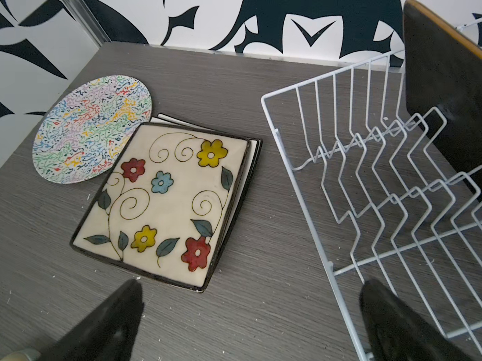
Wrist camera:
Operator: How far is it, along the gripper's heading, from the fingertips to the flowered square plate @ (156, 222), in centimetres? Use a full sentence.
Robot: To be level with the flowered square plate @ (156, 222), the gripper must still advance 19.3 cm.
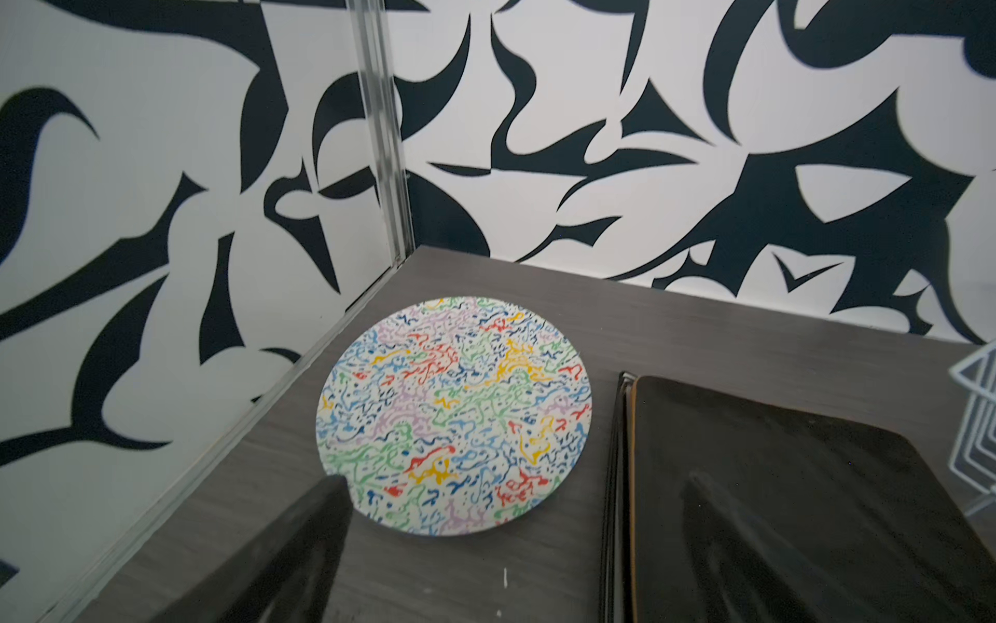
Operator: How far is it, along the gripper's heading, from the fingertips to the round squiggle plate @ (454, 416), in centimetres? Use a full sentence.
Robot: To be level with the round squiggle plate @ (454, 416), the gripper must still advance 17.6 cm.
